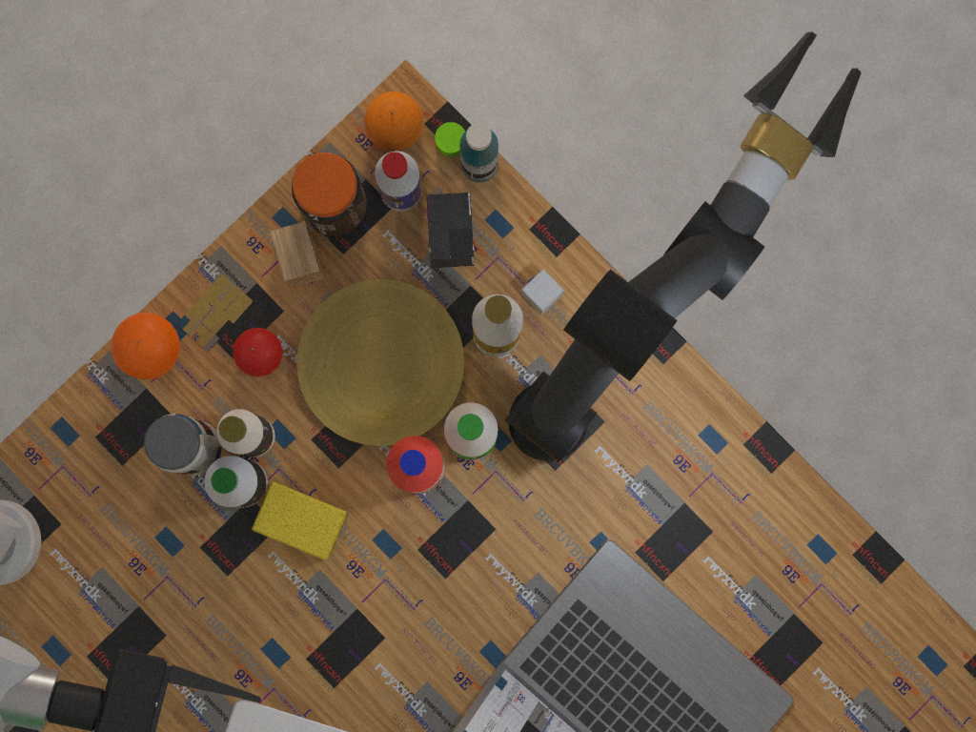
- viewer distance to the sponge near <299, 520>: 1.8 m
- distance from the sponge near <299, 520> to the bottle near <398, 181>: 0.4 m
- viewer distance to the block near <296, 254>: 1.8 m
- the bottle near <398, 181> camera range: 1.8 m
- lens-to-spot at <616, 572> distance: 1.8 m
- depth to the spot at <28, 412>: 2.7 m
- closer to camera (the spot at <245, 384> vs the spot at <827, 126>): the spot at <827, 126>
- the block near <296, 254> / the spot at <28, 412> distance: 1.1 m
